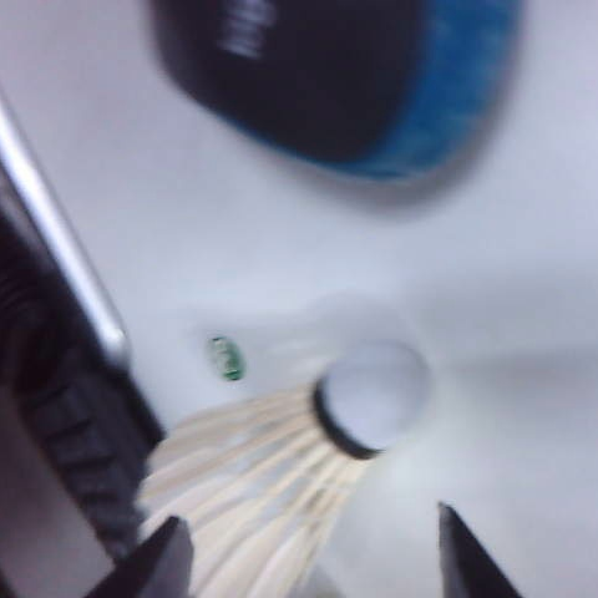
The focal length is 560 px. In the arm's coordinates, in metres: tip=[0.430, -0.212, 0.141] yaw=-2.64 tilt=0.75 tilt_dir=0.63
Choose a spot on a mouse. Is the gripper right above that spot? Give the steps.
Mouse: at (343, 76)
Spot straight below the gripper: (498, 368)
Gap right in the image ≈ -0.019 m
Gap up in the image ≈ 0.066 m
Image right, in the arm's axes = (cos(yaw), sin(yaw)) = (cos(-2.64), sin(-2.64)) = (-0.877, -0.481)
Image up, in the arm's axes = (-sin(yaw), cos(yaw)) = (0.481, -0.877)
Move = gap right * image right + gap up * image up = -0.019 * (-0.877, -0.481) + 0.066 * (0.481, -0.877) = (0.048, -0.049) m
Target = tip + move = (0.430, -0.212) + (0.048, -0.049) = (0.478, -0.261) m
Length of the move = sqrt(0.048^2 + (-0.049)^2) = 0.069 m
Lined up (within 0.02 m)? 0.069 >= 0.02, so no
